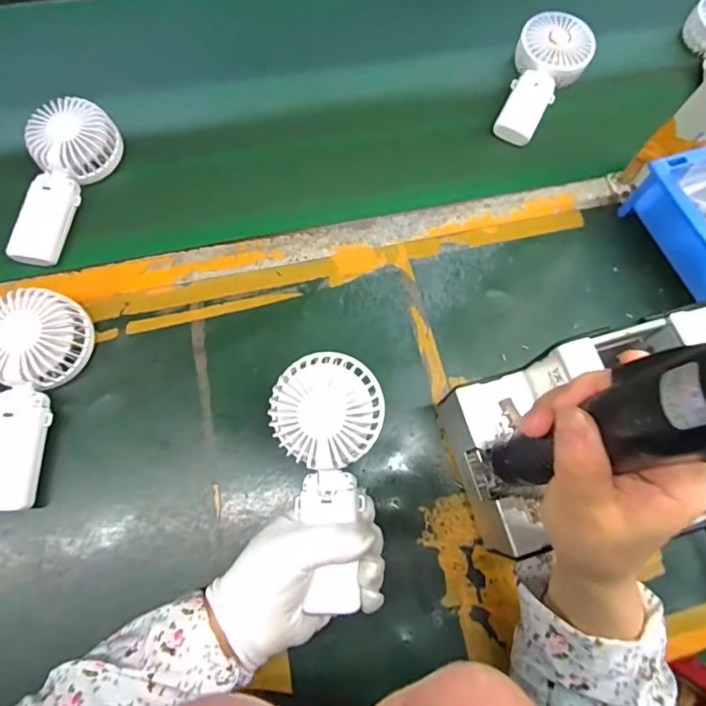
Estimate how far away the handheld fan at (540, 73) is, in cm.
58.9
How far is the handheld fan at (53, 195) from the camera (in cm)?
49.7
